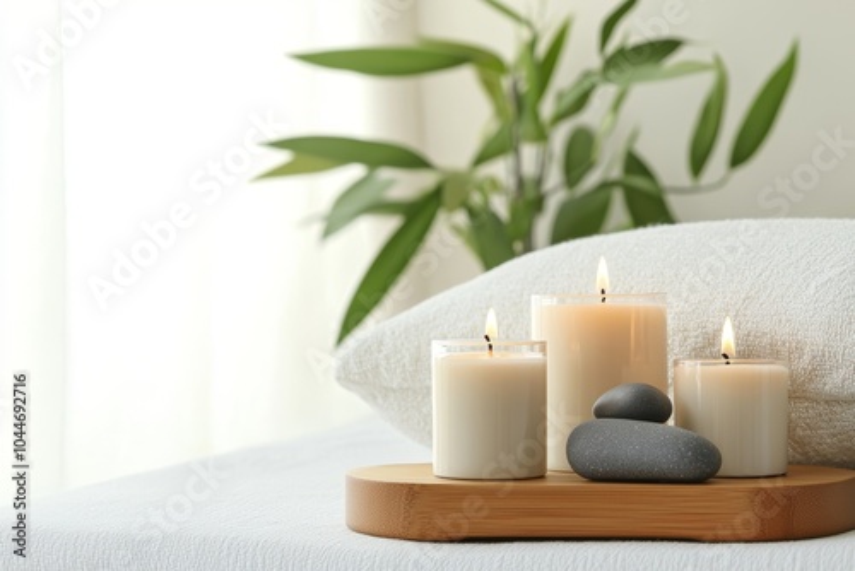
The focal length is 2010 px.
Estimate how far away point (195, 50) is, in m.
1.85
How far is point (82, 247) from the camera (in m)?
1.69
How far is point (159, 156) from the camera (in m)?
1.77
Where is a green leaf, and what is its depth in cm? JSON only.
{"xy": [385, 60], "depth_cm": 190.9}
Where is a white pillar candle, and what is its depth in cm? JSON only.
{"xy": [595, 353], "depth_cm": 113.6}
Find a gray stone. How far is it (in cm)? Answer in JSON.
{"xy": [640, 452], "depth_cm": 107.3}
